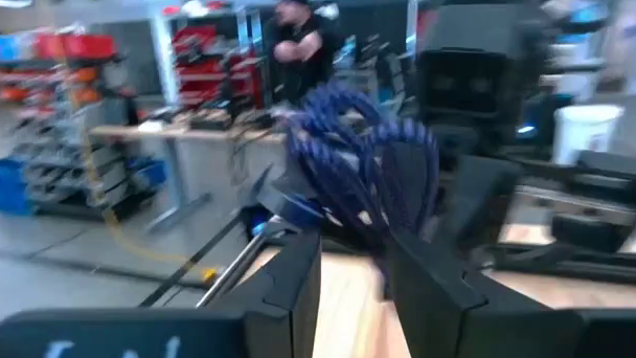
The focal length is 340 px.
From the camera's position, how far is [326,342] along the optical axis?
1.486 feet

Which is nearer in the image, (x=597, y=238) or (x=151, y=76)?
(x=597, y=238)

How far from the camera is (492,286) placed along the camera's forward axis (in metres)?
0.066

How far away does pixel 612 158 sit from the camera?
16.1cm

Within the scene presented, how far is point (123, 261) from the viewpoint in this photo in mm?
2206

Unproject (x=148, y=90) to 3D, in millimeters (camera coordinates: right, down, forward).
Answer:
(-2405, -1249, 4837)

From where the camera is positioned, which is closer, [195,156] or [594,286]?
[594,286]

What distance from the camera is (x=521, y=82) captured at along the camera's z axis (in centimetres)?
16.4

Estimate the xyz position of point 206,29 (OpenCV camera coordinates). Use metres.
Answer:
(-1.443, -1.932, 4.428)

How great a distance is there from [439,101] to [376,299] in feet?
1.355

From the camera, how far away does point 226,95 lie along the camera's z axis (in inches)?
81.83

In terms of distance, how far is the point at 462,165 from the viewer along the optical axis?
16.5 centimetres

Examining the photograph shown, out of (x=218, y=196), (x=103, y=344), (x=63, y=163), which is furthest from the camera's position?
(x=218, y=196)

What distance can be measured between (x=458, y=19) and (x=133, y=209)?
3.172 meters

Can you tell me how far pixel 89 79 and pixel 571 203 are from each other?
9.644 ft

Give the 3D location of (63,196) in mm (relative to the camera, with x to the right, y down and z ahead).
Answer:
(-2118, 145, 2831)

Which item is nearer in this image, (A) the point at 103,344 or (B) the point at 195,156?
(A) the point at 103,344

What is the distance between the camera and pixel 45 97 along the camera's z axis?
252.7cm

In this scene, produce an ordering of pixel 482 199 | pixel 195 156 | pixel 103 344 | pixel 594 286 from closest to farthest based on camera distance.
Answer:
pixel 103 344, pixel 482 199, pixel 594 286, pixel 195 156

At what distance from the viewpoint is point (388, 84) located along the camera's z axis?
372.7 centimetres

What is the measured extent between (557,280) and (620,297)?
8.0 centimetres

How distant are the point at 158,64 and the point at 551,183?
5.313 metres

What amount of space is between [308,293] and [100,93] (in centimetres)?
288.3
